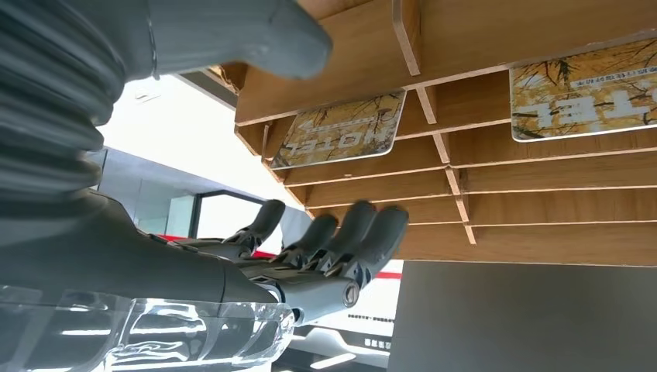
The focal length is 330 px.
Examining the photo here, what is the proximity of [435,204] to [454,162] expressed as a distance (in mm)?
50

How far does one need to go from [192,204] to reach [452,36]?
165.17 inches

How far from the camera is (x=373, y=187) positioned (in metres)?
0.199

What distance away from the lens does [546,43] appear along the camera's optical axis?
10.5 cm

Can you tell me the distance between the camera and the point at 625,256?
17.0 centimetres

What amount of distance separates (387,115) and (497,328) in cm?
22.0

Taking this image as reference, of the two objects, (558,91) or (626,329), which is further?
(626,329)

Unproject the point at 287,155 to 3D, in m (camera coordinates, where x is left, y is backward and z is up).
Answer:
(0.016, -0.136, 0.014)

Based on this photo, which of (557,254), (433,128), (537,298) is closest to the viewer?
(433,128)

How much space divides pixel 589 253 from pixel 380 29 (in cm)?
16.1

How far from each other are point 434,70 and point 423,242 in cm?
13.2

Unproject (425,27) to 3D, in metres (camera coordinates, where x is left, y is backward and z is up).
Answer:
(-0.038, -0.129, 0.063)

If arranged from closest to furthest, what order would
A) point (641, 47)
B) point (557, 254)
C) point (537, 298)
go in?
point (641, 47)
point (557, 254)
point (537, 298)

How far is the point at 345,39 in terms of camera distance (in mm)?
150

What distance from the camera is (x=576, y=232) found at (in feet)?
0.606

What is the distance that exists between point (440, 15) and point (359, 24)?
37 mm

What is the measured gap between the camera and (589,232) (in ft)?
0.597

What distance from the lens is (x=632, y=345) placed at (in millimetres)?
216

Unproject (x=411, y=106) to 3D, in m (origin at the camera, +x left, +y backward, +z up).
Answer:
(-0.038, -0.150, 0.038)

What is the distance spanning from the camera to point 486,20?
0.117 metres

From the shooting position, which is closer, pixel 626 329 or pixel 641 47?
pixel 641 47

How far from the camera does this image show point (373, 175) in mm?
177
